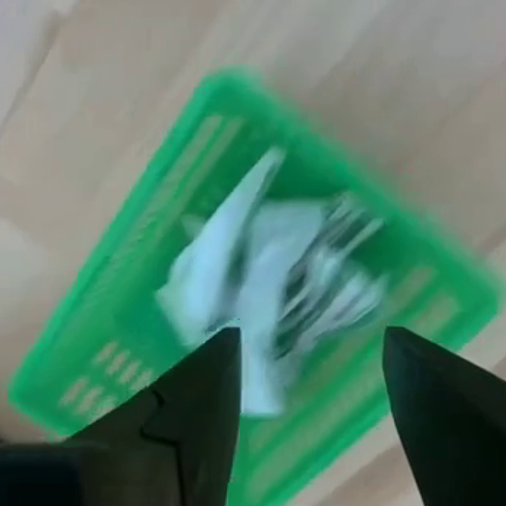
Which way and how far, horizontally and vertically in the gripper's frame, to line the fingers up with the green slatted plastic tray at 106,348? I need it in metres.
The in-plane displacement from the gripper axis to the green slatted plastic tray at 106,348 amounts to 0.085 m left and 0.057 m down.
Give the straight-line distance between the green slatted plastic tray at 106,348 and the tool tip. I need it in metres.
The straight-line distance between the gripper tips and the green slatted plastic tray at 106,348 is 0.139 m.
